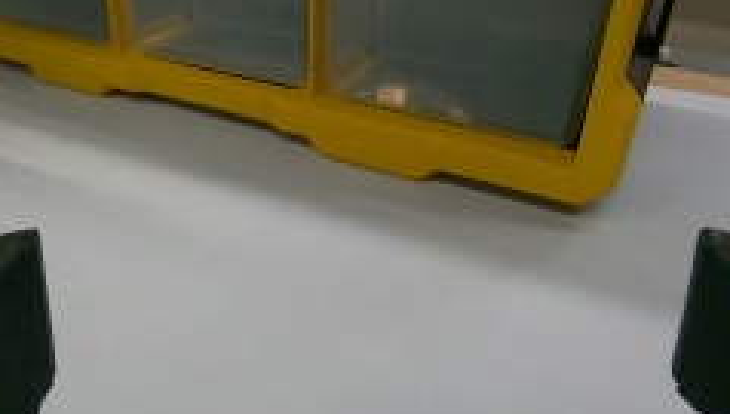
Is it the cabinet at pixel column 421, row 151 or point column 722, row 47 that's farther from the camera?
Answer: Point column 722, row 47
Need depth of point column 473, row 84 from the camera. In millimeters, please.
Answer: About 282 mm
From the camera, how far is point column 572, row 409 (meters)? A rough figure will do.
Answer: About 0.19 m
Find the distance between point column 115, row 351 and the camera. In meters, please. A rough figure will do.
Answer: About 0.20 m
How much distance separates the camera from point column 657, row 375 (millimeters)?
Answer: About 207 mm
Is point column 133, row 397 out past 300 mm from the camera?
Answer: No
